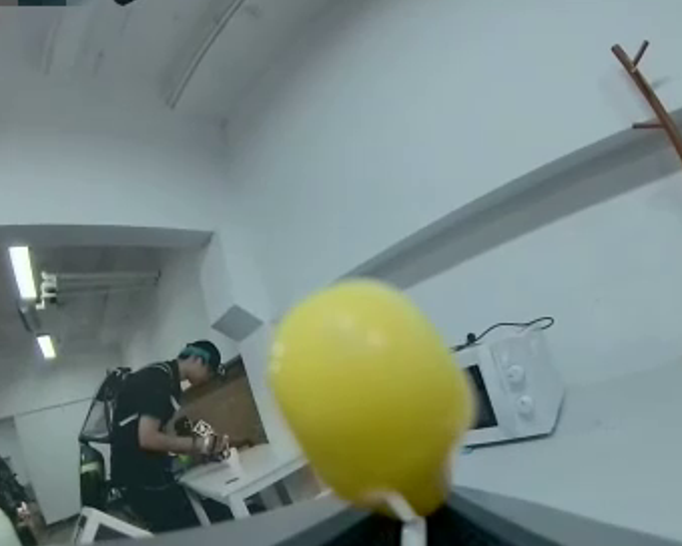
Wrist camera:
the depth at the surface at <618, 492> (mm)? 232 mm
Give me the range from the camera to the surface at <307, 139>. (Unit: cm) 162.9 cm
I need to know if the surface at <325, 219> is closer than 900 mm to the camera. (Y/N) N
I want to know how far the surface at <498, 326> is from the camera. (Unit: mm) 881 mm
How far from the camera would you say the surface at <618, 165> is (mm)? 757 mm
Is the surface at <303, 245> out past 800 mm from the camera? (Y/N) Y
